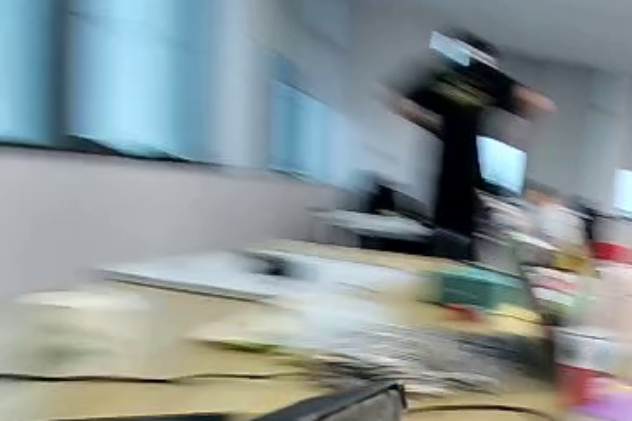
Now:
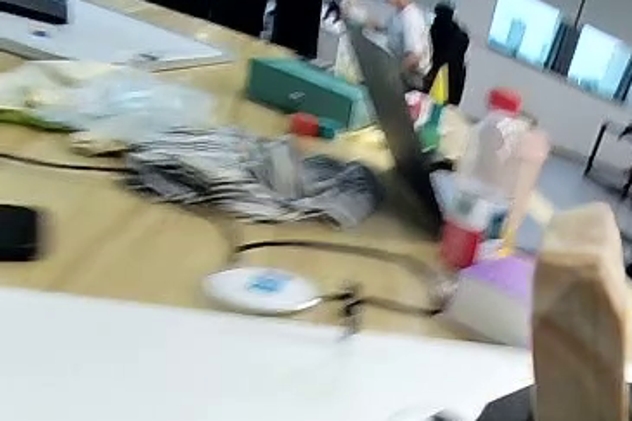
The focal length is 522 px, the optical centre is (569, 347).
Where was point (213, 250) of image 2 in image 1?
out of view
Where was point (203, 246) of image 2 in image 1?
out of view
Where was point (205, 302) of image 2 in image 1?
out of view
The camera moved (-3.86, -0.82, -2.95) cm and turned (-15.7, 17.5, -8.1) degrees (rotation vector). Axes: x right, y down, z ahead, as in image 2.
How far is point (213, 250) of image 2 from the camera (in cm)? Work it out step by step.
Same point in image 1: out of view, so can't triangulate
Depth ≈ 45.4 cm
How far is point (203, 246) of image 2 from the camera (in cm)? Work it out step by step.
Same point in image 1: out of view, so can't triangulate
Depth ≈ 45.3 cm
